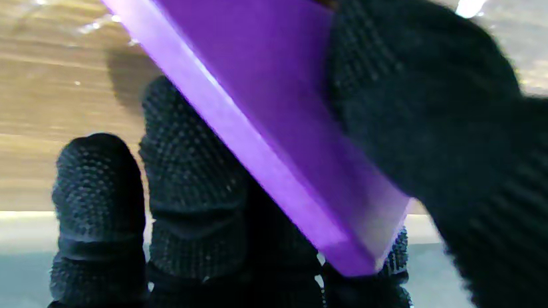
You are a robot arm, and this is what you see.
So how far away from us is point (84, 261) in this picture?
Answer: roughly 9.4 cm
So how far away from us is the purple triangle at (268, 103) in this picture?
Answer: roughly 6.8 cm
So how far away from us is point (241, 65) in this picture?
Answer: roughly 6.6 cm
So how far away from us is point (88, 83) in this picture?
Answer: roughly 9.1 cm
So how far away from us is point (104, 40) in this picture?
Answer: roughly 7.6 cm
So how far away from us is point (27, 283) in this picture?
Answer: roughly 28.1 cm
